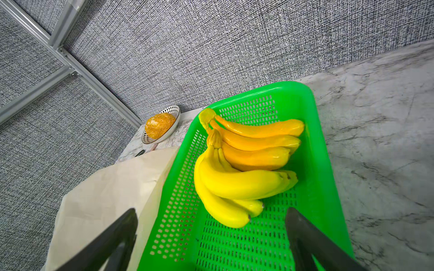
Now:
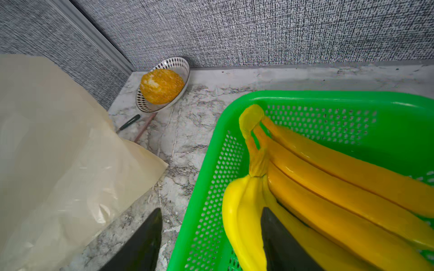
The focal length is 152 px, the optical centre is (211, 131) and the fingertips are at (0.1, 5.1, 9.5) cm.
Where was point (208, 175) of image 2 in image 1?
[182, 155]
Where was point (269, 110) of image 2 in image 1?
[221, 113]
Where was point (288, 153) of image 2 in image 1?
[234, 135]
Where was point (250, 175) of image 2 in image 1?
[208, 146]
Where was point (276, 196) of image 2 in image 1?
[230, 162]
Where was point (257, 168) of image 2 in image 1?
[210, 139]
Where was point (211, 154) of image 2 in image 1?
[185, 143]
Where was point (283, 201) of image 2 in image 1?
[234, 164]
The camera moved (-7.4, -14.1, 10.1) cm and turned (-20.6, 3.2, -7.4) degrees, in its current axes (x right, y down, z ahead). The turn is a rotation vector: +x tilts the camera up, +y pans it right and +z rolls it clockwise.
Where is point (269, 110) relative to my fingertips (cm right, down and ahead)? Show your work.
Same point in image 1: (221, 113)
Lens distortion: small
Without the rotation = (221, 113) rotated by (20.6, -3.2, 7.4) degrees = (219, 54)
Shift in y = 54 - 110 = -56 px
Pixels from centre = 54 - 131 = -77 px
Depth = (focal length * move down - pixels from centre * move ahead) / shift = (152 * (-14.1) - (-77) * 10.1) / (-56) = (-2143.2 - (-777.7)) / (-56) = -1365.5 / (-56) = 24.4 cm
Right of the camera ≈ 9.2 cm
Down from the camera ≈ -3.2 cm
From the fingertips = (right, down, depth) - fingertips = (9.2, -3.2, 24.4) - (0.1, 5.1, 9.5) = (9.1, -8.3, 14.9) cm
Between the fingers? no
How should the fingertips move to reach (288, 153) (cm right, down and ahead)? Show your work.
Same point in image 1: (234, 135)
Lens distortion: small
Without the rotation = (234, 135) rotated by (20.6, -3.2, 7.4) degrees = (229, 81)
Shift in y = 81 - 153 = -72 px
Pixels from centre = 81 - 131 = -50 px
Depth = (focal length * move down - pixels from centre * move ahead) / shift = (152 * (-14.1) - (-50) * 10.1) / (-72) = (-2143.2 - (-505)) / (-72) = -1638.2 / (-72) = 22.8 cm
Right of the camera ≈ 11.6 cm
Down from the camera ≈ 3.0 cm
From the fingertips = (right, down, depth) - fingertips = (11.6, 3.0, 22.8) - (0.1, 5.1, 9.5) = (11.5, -2.1, 13.3) cm
Between the fingers? no
